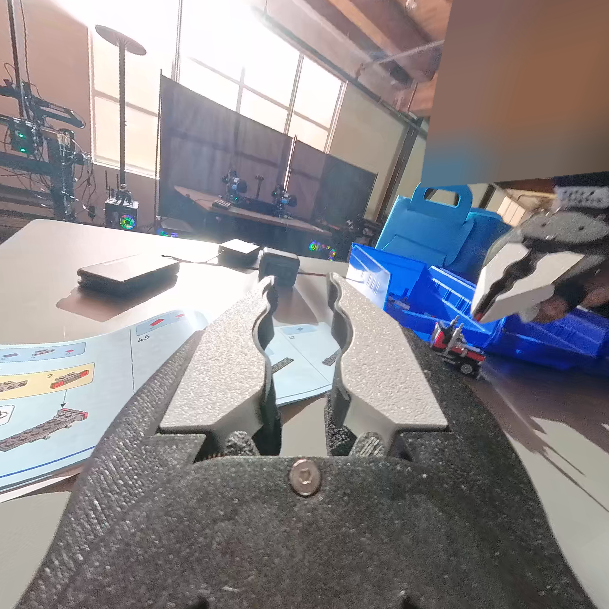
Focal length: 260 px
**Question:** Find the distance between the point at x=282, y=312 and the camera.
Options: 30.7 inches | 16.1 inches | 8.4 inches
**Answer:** 16.1 inches

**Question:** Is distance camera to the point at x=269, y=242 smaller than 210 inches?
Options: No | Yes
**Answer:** Yes

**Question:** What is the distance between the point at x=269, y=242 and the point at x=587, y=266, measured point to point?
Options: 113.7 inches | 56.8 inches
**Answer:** 113.7 inches

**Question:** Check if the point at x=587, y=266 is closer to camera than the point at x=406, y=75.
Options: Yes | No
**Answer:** Yes

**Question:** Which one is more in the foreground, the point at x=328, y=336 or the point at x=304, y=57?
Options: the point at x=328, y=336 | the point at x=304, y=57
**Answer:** the point at x=328, y=336

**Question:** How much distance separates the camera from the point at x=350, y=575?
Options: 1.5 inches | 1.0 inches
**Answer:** 1.5 inches

